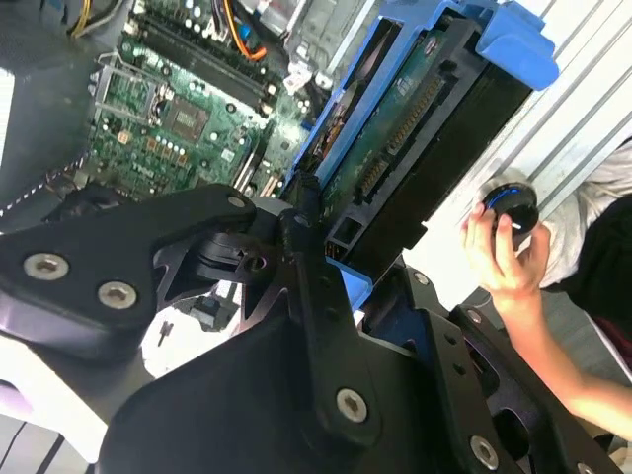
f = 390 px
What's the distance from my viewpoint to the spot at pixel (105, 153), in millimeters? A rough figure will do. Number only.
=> 457
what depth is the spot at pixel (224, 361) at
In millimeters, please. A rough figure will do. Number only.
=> 69
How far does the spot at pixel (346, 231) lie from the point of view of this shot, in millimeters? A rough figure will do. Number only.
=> 120
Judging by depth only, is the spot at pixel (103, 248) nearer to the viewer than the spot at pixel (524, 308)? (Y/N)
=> Y
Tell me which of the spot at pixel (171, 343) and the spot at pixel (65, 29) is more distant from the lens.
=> spot at pixel (171, 343)
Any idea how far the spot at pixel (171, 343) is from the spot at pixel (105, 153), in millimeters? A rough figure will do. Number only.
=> 338
